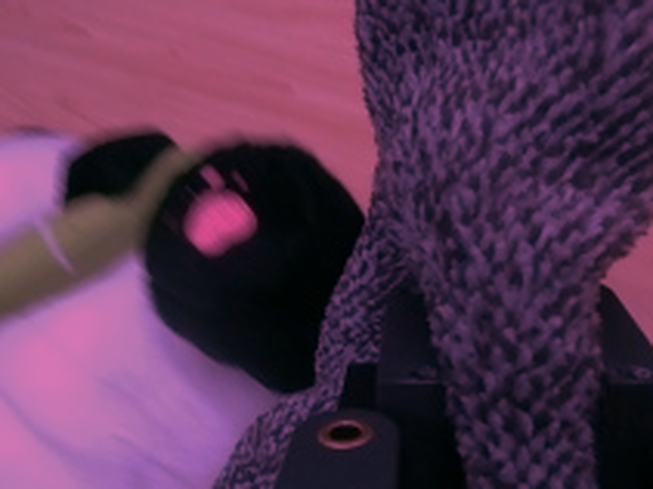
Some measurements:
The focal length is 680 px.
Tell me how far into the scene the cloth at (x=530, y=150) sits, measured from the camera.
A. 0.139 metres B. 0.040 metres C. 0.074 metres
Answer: C
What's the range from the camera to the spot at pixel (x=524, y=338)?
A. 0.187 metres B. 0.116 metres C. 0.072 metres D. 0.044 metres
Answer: C
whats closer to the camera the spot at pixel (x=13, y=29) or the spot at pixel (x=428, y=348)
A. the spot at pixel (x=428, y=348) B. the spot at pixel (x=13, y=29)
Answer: A
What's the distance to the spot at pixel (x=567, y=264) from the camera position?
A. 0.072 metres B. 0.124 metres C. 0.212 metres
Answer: A
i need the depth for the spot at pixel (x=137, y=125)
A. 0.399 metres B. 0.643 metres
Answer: A
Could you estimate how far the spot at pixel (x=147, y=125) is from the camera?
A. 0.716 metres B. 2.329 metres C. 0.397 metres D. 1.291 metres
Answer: C
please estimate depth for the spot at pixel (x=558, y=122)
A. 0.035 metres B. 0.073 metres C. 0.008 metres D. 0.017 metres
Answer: B
